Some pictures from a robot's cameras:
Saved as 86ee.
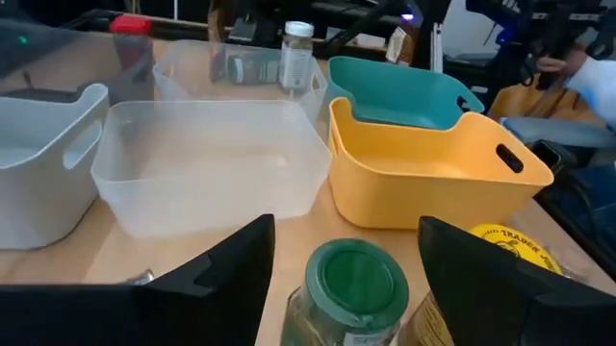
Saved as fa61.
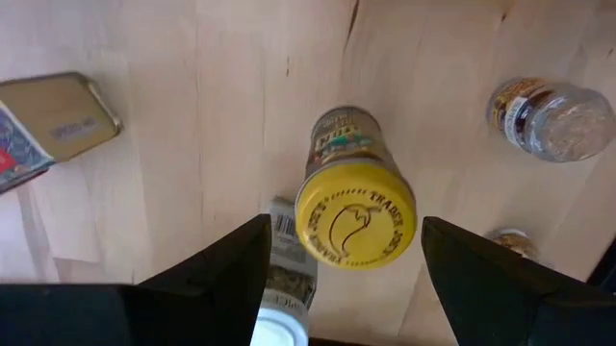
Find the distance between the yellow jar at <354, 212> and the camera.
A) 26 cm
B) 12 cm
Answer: B) 12 cm
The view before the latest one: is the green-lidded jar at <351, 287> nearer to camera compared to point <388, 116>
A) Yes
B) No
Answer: A) Yes
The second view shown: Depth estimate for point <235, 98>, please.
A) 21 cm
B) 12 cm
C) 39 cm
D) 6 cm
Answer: A) 21 cm
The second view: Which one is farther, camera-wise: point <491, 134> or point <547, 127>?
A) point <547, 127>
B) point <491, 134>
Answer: B) point <491, 134>
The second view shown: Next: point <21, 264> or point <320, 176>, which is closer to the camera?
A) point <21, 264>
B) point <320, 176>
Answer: B) point <320, 176>
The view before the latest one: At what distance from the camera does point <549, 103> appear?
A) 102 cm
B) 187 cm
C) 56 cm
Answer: A) 102 cm
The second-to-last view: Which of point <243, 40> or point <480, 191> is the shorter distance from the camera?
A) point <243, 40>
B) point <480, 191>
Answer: B) point <480, 191>
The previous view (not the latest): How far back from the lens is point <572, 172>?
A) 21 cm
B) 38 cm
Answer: B) 38 cm
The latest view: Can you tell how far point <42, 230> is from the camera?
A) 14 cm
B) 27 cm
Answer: B) 27 cm
